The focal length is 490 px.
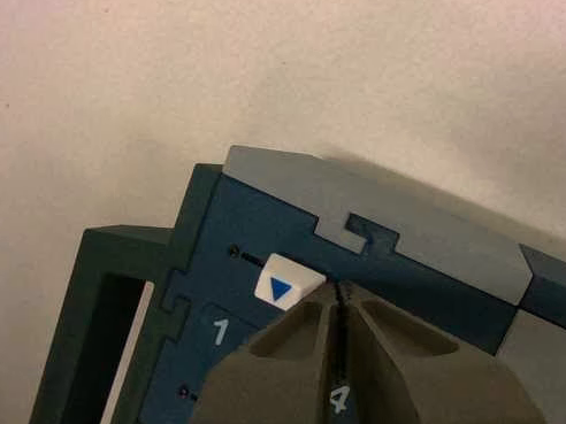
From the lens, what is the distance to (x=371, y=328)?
0.099m

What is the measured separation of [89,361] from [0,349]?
0.183 meters

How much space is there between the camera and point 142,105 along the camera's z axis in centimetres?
28.0

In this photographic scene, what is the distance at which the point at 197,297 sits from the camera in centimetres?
17.0

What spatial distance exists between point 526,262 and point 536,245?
8.1cm

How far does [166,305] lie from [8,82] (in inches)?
8.98

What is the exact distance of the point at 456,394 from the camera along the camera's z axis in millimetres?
73

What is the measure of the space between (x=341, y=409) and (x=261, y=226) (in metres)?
0.062

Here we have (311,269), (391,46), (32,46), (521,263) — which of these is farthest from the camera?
(32,46)

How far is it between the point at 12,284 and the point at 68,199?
2.99 inches

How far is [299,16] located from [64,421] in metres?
0.209

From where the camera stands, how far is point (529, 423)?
0.068 metres

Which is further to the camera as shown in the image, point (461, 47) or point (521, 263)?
point (461, 47)

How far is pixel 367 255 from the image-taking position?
14.6 cm

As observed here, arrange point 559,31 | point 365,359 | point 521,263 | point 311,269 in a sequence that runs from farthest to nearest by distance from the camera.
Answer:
point 559,31 > point 311,269 > point 521,263 > point 365,359

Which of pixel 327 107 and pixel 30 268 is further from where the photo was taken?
pixel 30 268

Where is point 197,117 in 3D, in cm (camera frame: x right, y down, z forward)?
(-4.6, -5.1, 26.7)

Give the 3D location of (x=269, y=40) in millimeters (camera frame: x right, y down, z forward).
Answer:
(-6, -87, 248)

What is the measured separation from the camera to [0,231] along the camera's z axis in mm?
331

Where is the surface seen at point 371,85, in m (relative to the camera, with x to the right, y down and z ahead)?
(0.042, -0.060, 0.229)

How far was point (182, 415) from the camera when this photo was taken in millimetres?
175

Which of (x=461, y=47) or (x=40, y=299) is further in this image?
(x=40, y=299)

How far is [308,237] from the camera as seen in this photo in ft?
0.501
